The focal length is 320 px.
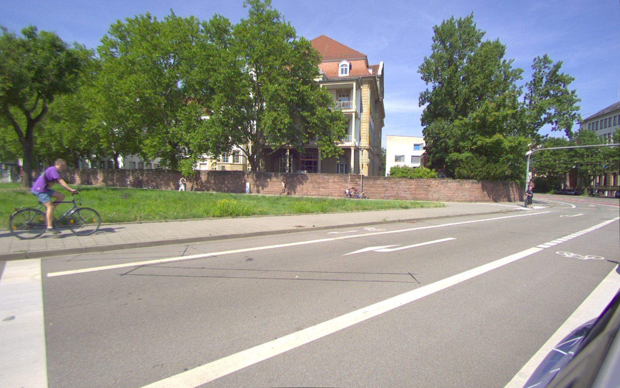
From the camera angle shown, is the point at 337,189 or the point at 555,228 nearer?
the point at 555,228

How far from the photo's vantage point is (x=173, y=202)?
623 inches

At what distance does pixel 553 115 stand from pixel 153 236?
38.3 metres

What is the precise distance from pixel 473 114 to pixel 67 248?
117 ft

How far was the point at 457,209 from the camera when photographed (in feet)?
69.2

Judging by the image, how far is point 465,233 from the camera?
11.1 metres

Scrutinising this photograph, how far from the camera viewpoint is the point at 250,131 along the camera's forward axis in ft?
105

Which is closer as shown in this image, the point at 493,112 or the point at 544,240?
the point at 544,240

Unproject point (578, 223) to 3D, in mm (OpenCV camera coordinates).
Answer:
(12786, 1505, 15034)

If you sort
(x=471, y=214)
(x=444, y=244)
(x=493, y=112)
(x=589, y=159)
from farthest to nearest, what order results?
(x=589, y=159), (x=493, y=112), (x=471, y=214), (x=444, y=244)

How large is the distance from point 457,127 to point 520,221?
27.5m

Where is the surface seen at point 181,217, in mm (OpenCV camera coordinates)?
(-4434, 926, 11435)

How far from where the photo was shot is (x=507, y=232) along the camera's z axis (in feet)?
37.2

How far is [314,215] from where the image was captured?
14.6 meters

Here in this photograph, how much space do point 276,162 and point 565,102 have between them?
34.0m

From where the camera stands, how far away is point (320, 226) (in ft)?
38.2

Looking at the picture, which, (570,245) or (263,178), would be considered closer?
(570,245)

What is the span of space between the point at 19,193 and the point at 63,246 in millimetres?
13523

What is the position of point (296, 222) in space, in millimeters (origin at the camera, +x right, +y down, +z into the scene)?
(-348, 1176, 12324)

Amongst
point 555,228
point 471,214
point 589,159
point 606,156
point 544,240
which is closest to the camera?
point 544,240

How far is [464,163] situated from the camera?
113 ft

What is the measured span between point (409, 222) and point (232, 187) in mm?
24251

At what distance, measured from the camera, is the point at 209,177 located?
3613 centimetres
